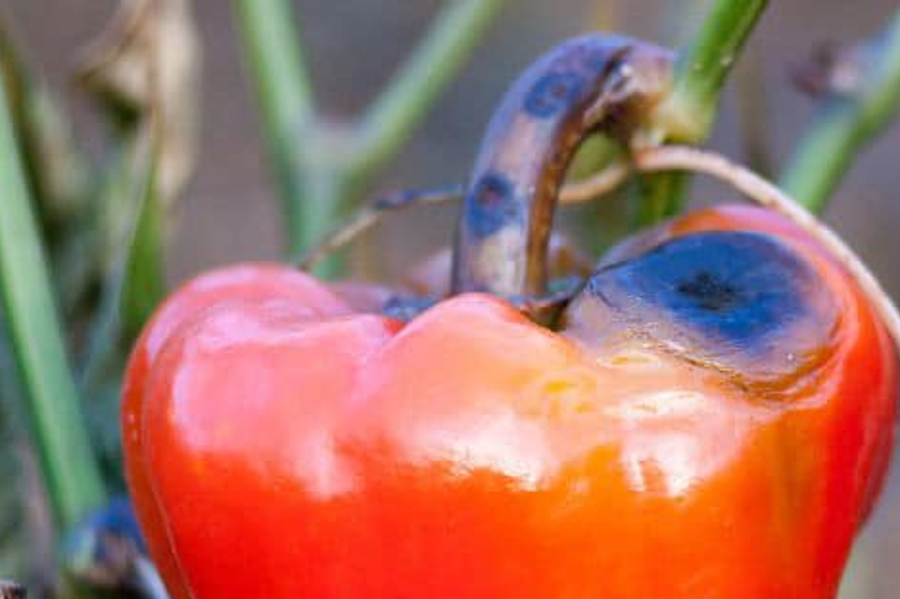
From the camera, how far is the pepper stem at (545, 154)?
30.8cm.
I want to know how far the red bell pepper is from the camera.
28.5cm.
Tell me the distance from the camera to the surface at (783, 465).
29.4cm.
distance from camera to the surface at (14, 217)?
33.3cm.
